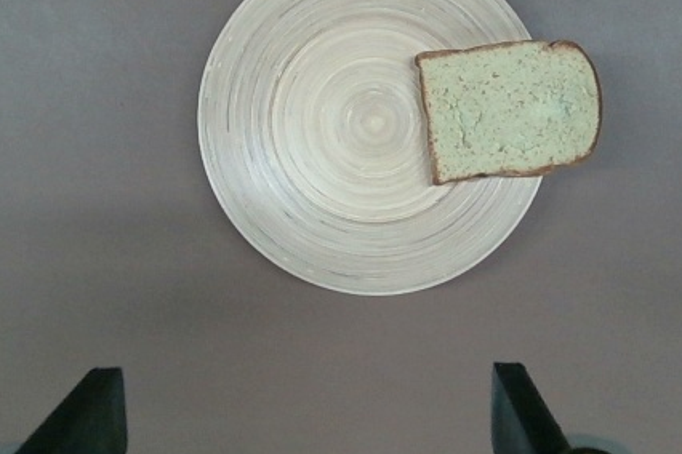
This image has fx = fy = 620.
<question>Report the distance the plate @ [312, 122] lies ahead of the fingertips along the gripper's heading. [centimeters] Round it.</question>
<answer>40</answer>
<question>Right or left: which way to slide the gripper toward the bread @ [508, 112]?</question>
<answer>right</answer>
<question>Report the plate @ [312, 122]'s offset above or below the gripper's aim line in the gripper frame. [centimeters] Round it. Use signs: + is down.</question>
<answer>-5</answer>
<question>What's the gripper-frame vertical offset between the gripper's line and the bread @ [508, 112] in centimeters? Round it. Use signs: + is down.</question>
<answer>-6</answer>
